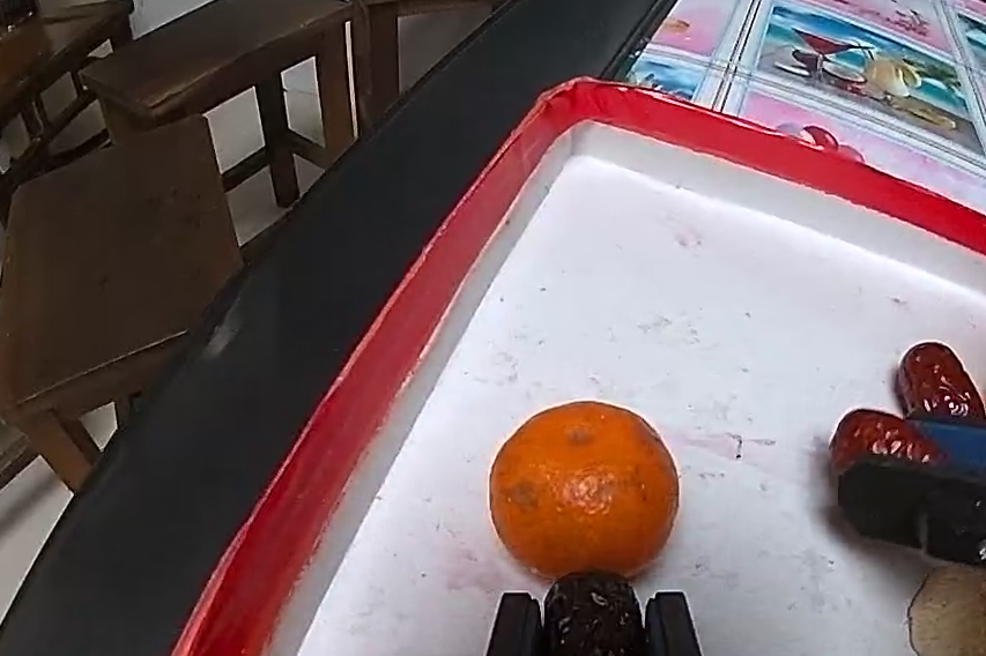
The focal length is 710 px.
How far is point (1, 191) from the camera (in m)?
0.754
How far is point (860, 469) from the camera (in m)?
0.140
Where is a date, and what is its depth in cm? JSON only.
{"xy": [929, 380], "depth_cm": 17.4}
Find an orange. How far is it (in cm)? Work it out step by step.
Position in the image: (583, 484)
Endpoints: (489, 492), (677, 486)
Apparent span = sqrt((677 - 489)**2 + (492 - 486)**2) = 188 px
Physical span ~ 3.6 cm
Distance = focal length * physical span / apparent span = 710 * 3.6 / 188 = 13.6 cm
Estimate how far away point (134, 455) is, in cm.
15.2
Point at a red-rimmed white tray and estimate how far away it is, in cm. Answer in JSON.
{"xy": [686, 266], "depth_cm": 21.0}
